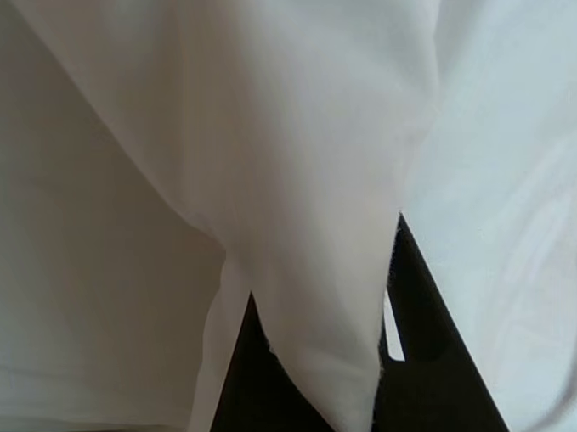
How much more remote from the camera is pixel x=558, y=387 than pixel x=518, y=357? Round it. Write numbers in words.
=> eleven centimetres
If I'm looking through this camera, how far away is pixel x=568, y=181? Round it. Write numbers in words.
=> seventy-two centimetres
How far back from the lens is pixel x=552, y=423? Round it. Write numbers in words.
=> sixty-eight centimetres
